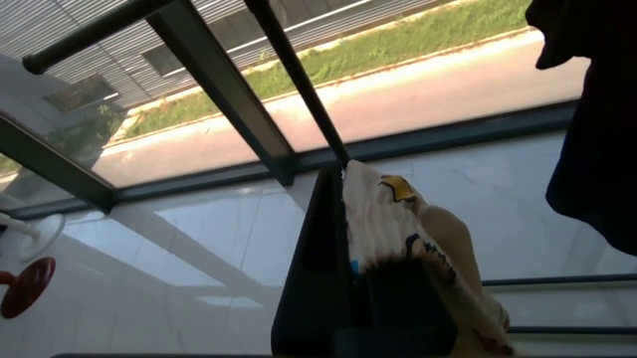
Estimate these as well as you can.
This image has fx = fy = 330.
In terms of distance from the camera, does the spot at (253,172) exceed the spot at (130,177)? no
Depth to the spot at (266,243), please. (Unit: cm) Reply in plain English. The spot at (266,243) sits 127 cm from the camera.
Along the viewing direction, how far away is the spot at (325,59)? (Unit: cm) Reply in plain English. Seen from the camera, the spot at (325,59) lies at a depth of 114 cm.
